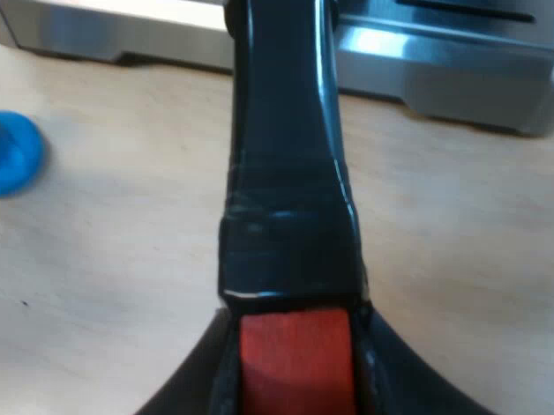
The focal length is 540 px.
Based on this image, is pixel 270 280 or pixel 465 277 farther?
pixel 465 277

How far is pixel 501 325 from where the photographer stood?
276 mm

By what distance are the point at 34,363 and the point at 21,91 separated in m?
0.158

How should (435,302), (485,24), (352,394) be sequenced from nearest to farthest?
1. (352,394)
2. (485,24)
3. (435,302)

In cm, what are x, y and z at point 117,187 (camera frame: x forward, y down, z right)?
(30.6, -1.1, -8.9)

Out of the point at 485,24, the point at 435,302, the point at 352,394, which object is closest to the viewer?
the point at 352,394

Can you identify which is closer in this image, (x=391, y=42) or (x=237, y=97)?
(x=237, y=97)

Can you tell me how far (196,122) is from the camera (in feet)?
1.034

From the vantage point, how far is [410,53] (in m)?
0.262

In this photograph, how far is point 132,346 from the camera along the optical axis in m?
0.280

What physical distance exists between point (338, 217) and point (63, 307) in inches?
9.09

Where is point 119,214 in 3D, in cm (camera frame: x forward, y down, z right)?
(30.1, 0.4, -8.7)

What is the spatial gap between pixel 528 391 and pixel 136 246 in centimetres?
21.6

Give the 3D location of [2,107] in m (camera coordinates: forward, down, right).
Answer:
(0.323, -0.058, -0.161)

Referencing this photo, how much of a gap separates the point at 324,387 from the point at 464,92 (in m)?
0.219

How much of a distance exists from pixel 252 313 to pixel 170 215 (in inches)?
8.39

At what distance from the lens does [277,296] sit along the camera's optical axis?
0.094 metres

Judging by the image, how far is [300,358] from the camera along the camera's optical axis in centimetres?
9.2

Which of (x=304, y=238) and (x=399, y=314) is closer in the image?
(x=304, y=238)

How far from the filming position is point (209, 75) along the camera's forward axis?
324 millimetres

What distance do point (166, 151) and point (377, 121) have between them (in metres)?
0.122

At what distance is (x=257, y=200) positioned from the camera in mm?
100

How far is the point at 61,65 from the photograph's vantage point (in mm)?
329
